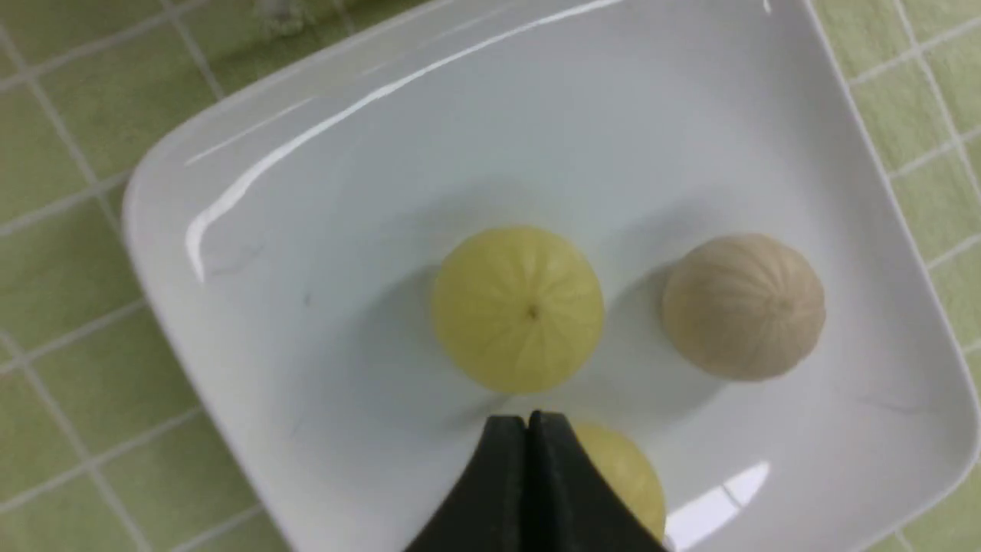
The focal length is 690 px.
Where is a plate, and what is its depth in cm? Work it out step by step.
Position in the image: (631, 123)
Endpoints: (139, 276), (926, 276)
Apparent size = 926 - 139 = 787 px
Physical size ≈ 28.9 cm
Distance = focal length · physical size / apparent size = 690 · 28.9 / 787 = 25.3 cm
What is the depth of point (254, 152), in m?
0.22
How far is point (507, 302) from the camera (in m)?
0.20
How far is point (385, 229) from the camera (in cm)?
23.1
